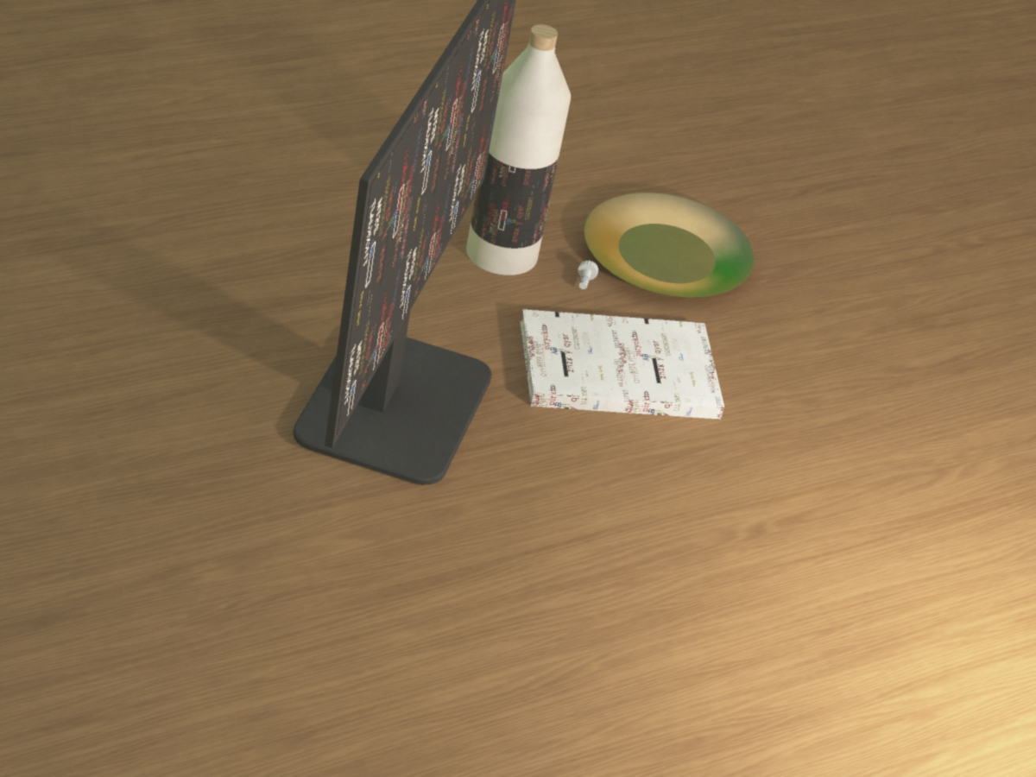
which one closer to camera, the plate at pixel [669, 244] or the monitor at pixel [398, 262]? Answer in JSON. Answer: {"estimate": "monitor"}
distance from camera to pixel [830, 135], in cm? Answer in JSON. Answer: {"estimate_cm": 279}
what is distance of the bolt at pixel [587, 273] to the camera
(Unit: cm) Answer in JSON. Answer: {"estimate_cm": 243}
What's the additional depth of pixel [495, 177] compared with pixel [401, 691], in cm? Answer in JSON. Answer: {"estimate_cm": 44}
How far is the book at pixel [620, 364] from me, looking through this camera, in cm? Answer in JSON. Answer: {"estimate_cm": 230}
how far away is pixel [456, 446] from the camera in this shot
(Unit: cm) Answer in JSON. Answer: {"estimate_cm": 216}
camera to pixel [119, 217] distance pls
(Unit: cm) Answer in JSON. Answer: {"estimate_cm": 239}
